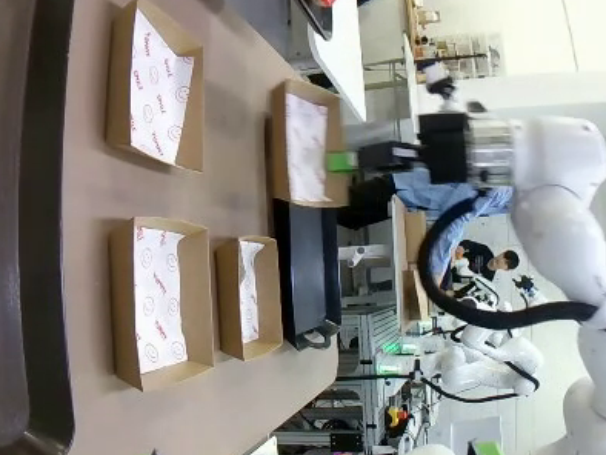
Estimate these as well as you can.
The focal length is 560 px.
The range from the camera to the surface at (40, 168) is 0.36 m.
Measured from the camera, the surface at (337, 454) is 2.44 m away.
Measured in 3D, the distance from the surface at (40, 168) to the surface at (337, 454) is 2.37 m.
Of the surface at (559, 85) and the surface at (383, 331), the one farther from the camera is the surface at (559, 85).
